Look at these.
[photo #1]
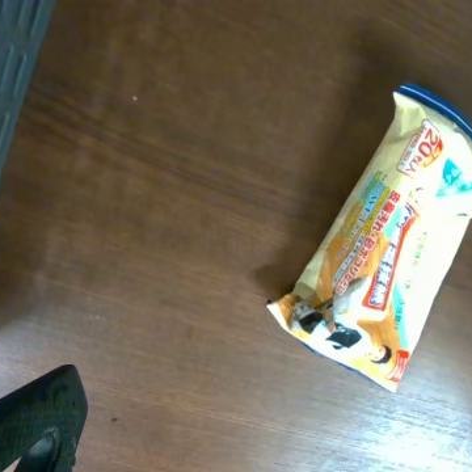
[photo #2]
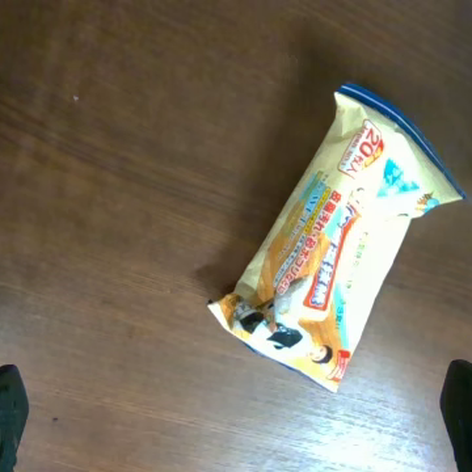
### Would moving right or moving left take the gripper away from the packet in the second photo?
Left.

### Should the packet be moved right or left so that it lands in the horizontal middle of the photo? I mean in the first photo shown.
Left.

